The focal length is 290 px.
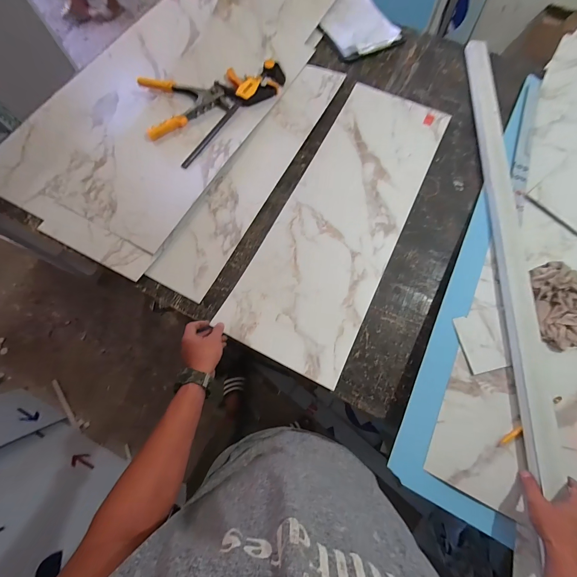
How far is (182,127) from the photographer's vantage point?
840 mm

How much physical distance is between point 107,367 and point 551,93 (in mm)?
2105

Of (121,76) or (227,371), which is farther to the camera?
(227,371)

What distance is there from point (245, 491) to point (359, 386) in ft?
1.031

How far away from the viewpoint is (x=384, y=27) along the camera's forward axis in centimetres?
100.9

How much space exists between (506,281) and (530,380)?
219mm

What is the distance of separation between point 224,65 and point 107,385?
4.873ft

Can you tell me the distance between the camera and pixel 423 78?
3.079ft

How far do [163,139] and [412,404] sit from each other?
3.028 feet

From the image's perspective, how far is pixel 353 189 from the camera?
2.569 feet

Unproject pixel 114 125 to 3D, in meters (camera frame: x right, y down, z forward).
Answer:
(-0.512, -0.480, 0.840)

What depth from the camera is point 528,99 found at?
89.7 cm

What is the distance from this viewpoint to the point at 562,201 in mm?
786

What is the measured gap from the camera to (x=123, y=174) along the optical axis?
781 mm

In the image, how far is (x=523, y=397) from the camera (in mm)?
572

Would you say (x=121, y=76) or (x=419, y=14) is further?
(x=419, y=14)

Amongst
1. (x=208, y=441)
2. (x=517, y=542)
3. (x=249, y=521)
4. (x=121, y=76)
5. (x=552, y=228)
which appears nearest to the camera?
(x=249, y=521)

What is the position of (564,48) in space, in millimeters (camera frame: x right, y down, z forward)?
(914, -796, 946)

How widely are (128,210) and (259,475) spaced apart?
27.35 inches

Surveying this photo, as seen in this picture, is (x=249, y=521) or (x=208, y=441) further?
(x=208, y=441)

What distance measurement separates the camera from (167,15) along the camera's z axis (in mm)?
1024

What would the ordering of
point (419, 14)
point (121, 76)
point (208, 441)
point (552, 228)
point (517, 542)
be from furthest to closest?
1. point (419, 14)
2. point (208, 441)
3. point (121, 76)
4. point (552, 228)
5. point (517, 542)

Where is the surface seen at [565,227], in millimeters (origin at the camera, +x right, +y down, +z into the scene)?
(711, -157, 733)
